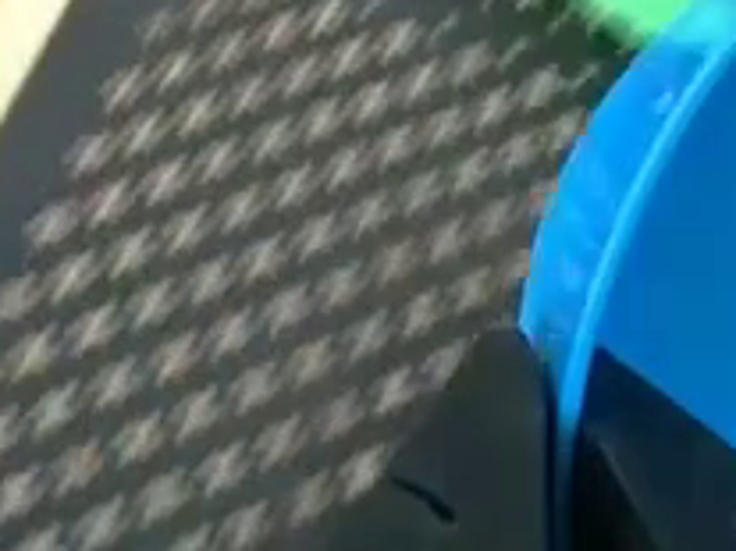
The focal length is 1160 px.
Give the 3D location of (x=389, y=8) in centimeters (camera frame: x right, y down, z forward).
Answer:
(0.5, -5.8, 24.5)

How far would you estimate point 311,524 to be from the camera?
0.206 meters

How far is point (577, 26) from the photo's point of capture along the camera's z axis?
0.808 ft

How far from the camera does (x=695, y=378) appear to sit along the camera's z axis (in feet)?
0.424

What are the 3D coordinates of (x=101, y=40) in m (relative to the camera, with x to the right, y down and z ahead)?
(-0.054, -0.048, 0.238)

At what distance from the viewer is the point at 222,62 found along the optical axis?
0.238 m

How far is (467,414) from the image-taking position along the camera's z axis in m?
0.088

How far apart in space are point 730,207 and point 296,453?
0.107 m

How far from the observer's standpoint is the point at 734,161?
0.124m

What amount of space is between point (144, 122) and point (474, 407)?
0.517ft

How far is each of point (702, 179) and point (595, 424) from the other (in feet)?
0.153

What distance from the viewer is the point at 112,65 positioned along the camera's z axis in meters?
0.236

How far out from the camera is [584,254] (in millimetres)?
93

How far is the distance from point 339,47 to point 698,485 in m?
0.179

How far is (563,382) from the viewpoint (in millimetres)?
89

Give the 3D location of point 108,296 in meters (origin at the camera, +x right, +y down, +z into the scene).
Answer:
(-0.048, 0.004, 0.219)
